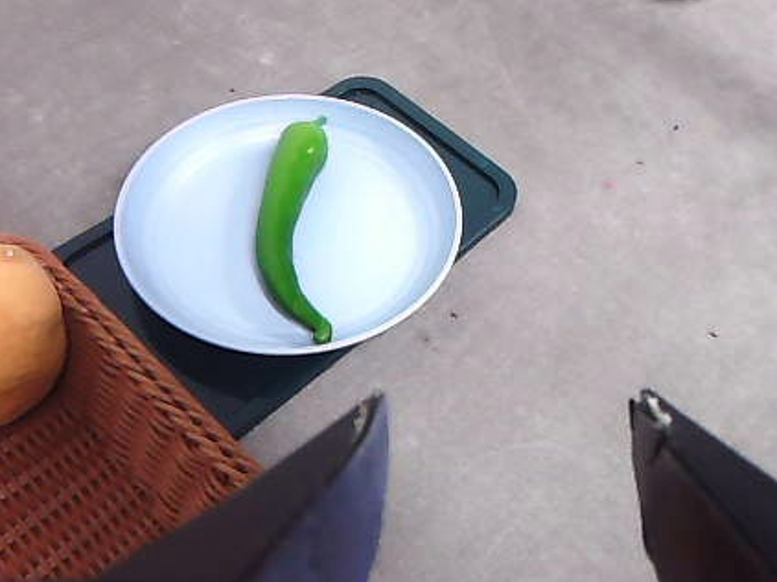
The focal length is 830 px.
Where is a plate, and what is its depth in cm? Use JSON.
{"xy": [378, 232], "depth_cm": 53.6}
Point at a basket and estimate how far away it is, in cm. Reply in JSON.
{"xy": [120, 457], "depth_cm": 41.3}
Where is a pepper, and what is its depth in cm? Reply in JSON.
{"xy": [301, 153], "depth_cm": 53.1}
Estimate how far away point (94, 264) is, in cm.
49.0
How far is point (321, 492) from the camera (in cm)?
9.6
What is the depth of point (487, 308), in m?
0.519
